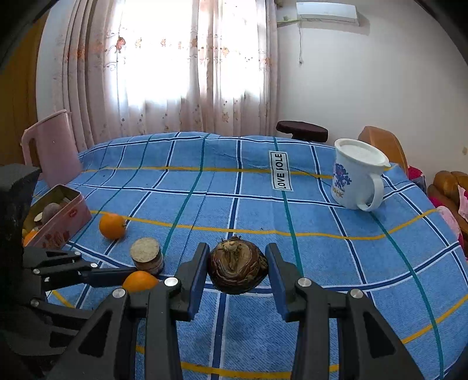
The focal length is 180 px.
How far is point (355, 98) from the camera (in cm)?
155.8
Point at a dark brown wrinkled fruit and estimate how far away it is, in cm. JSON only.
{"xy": [237, 265], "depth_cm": 10.1}
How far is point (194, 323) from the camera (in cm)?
12.2
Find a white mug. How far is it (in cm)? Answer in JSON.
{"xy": [359, 167], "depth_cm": 21.0}
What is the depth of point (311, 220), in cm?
23.3
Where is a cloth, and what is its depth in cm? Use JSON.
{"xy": [216, 201], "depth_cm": 27.1}
